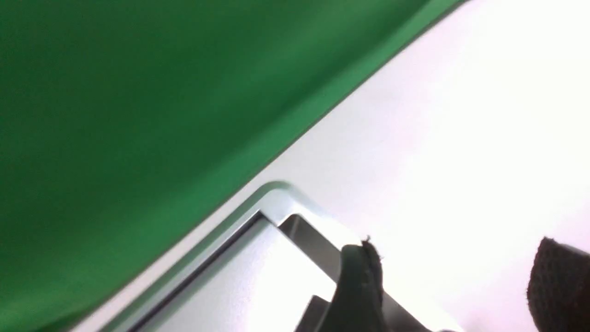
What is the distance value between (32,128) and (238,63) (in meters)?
0.076

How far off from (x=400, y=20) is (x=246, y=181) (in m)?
0.131

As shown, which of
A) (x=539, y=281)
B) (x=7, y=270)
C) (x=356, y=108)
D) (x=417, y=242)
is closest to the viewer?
(x=539, y=281)

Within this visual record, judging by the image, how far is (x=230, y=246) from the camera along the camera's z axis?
0.622 feet

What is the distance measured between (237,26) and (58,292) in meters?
0.122

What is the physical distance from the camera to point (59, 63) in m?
0.111

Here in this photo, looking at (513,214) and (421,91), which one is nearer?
(513,214)

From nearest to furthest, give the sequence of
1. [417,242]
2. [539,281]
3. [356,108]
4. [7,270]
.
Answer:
[539,281]
[7,270]
[417,242]
[356,108]

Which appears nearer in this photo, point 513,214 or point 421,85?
point 513,214

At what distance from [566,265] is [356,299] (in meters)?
0.057

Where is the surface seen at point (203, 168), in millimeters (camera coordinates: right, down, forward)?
(-42, -1, 188)

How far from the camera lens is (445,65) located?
24.1 centimetres

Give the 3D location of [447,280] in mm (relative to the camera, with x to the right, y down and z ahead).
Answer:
(64, 47, 178)

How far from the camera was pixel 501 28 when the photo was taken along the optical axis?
25.4 centimetres

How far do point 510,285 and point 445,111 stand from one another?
9.4 cm

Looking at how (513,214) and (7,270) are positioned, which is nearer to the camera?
(7,270)

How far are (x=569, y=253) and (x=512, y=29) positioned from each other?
0.626 feet

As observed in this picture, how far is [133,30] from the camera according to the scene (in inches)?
4.76

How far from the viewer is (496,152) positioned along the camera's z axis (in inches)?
8.26

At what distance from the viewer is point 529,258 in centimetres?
18.1

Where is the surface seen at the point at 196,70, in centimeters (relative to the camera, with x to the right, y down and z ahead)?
(-3.6, -3.6, 15.0)

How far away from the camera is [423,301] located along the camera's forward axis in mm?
174

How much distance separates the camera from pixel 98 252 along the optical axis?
169mm
